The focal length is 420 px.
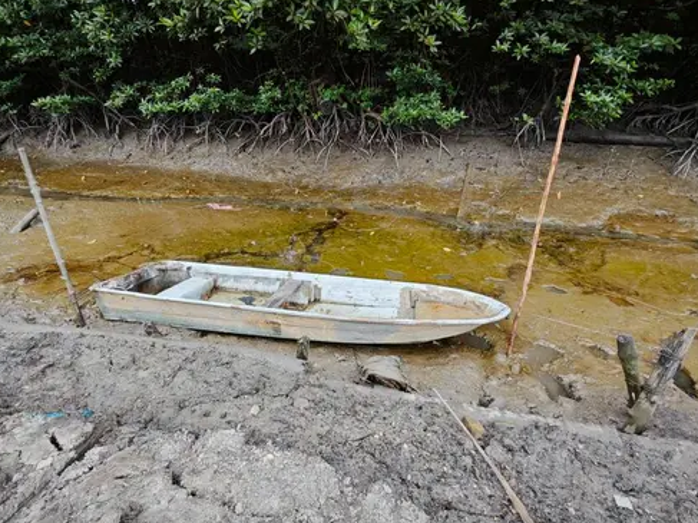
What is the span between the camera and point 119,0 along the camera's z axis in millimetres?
8114

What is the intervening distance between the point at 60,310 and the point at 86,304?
0.82ft

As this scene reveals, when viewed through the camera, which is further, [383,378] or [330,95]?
[330,95]

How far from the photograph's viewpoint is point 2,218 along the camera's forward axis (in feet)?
21.9

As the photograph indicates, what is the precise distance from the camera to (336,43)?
7911 millimetres

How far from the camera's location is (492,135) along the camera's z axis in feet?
30.5

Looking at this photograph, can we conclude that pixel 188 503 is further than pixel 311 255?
No

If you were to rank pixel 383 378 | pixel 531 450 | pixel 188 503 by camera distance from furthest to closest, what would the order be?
1. pixel 383 378
2. pixel 531 450
3. pixel 188 503

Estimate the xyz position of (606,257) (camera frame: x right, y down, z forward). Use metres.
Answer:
(3.52, -0.06, 6.00)

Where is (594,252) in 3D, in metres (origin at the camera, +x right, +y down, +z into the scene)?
(3.41, -0.12, 6.12)

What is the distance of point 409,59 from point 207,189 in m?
4.69

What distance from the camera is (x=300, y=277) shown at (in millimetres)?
4683

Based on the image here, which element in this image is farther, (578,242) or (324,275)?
(578,242)

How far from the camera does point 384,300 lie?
4.52 metres

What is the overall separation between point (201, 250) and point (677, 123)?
9.17 metres

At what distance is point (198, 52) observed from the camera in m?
9.23

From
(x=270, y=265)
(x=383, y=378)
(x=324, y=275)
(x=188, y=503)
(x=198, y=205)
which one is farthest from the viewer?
(x=198, y=205)

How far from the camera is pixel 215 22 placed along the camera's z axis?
7140 millimetres

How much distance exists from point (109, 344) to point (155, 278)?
1.24 m

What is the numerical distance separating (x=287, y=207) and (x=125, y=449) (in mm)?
5612

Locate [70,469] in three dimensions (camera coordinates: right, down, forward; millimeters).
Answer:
(-1581, 1178, 2336)

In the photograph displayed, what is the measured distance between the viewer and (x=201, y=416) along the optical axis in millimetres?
2911

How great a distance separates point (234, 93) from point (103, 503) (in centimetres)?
816
